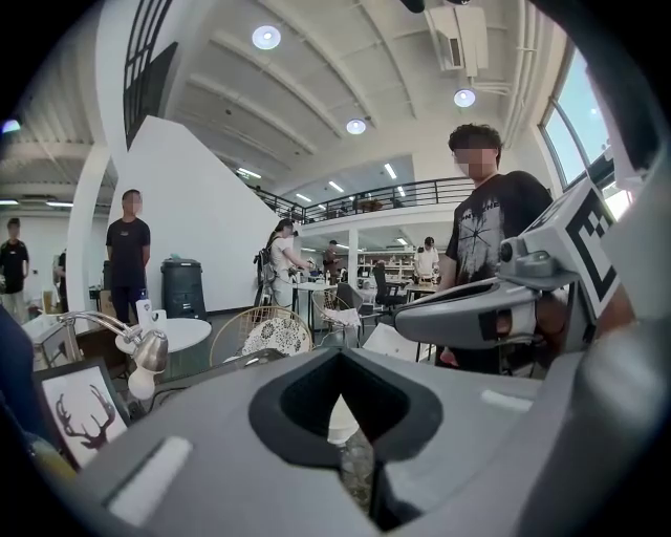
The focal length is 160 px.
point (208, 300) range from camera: 229 centimetres.
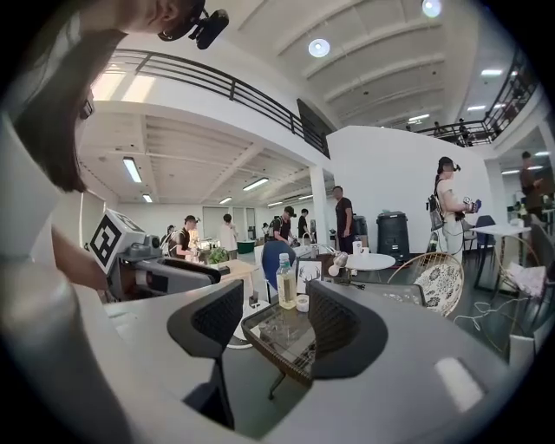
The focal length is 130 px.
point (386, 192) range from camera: 240 centimetres.
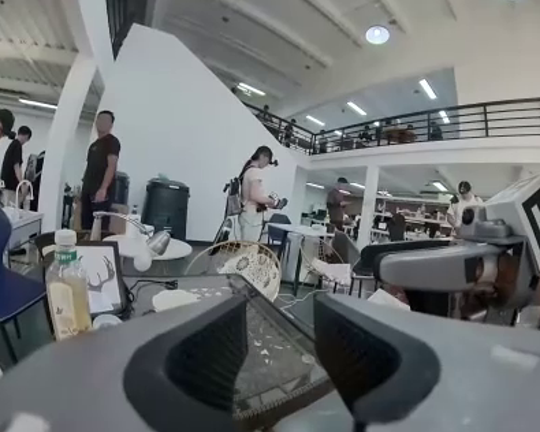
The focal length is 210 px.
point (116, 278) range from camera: 49 centimetres.
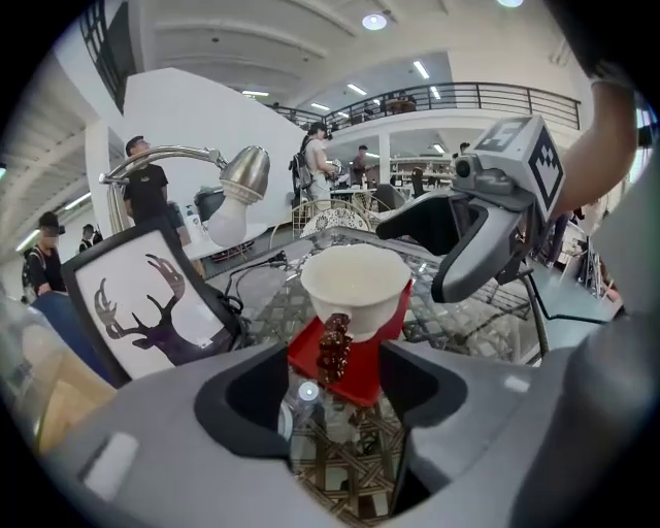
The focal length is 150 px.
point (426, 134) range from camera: 289 centimetres.
